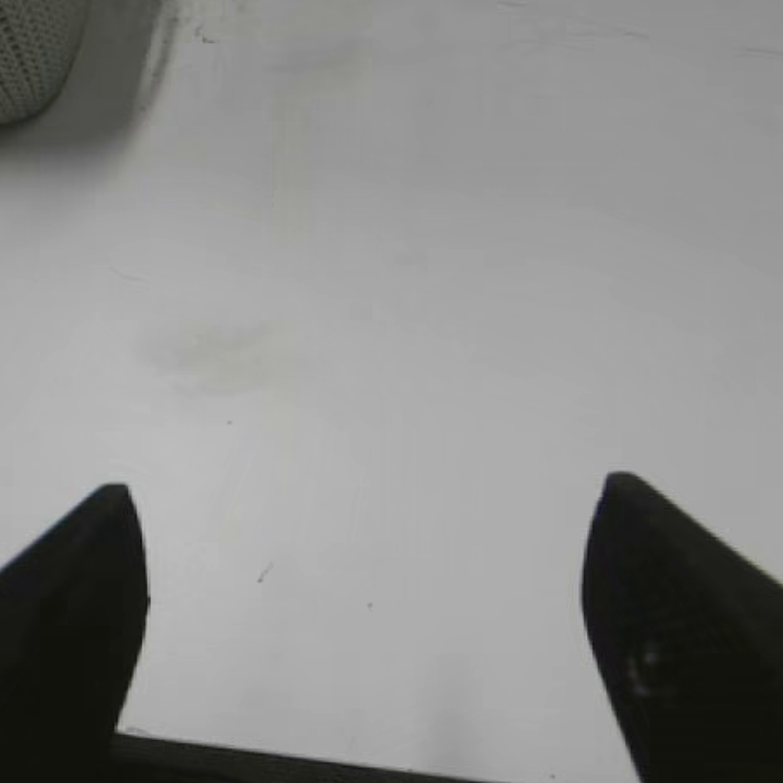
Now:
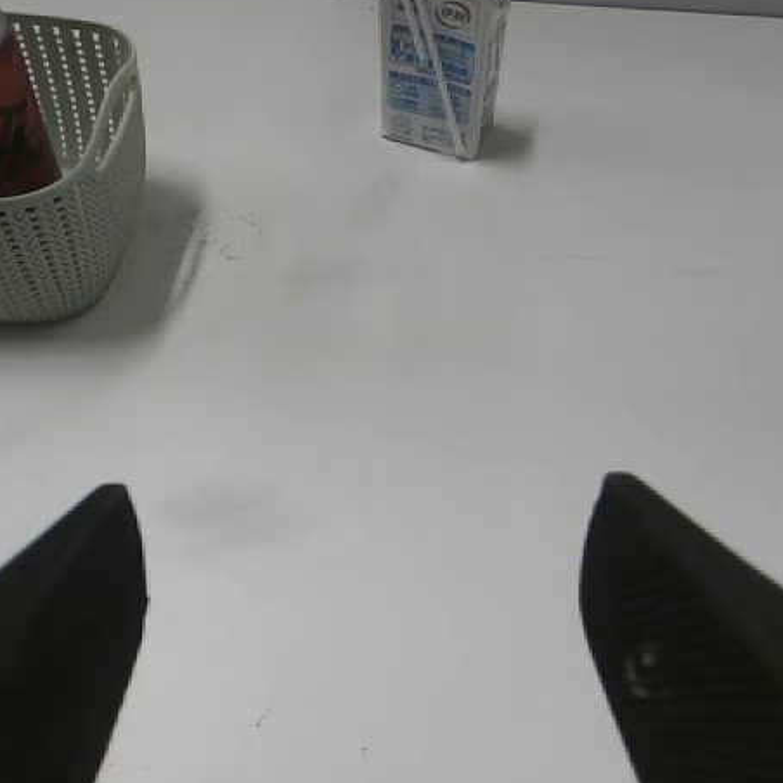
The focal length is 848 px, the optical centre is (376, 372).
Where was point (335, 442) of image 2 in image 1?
[334, 271]
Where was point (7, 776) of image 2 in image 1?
on the gripper
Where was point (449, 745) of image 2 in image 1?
[458, 601]
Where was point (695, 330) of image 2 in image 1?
[754, 129]
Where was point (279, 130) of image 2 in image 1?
out of view
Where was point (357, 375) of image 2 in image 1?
[359, 189]
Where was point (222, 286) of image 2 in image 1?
[199, 78]
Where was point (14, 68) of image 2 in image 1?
out of view
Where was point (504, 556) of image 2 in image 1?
[522, 401]
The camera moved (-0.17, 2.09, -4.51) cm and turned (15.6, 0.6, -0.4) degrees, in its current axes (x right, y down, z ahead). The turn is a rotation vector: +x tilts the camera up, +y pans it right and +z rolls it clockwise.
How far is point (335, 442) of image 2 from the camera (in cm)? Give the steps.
Match in image 1: (334, 271)
Lens distortion: small
Corrected for the turn = (334, 271) rotated by (-15.6, -0.6, 0.4) degrees = (325, 503)
Parallax in y = 503 - 442 = 61 px
Pixels from centre = 503 - 372 = 131 px
Depth = (focal length · move down - pixels from centre · move ahead) / parallax = (848 · 2.09 - 131 · (-4.51)) / 61 = (1772.32 - (-590.81)) / 61 = 2363.13 / 61 = 38.7 cm
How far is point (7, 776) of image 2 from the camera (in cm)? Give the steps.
Match in image 1: it moves with the camera, so can't triangulate
Depth by eye ≈ 7.7 cm
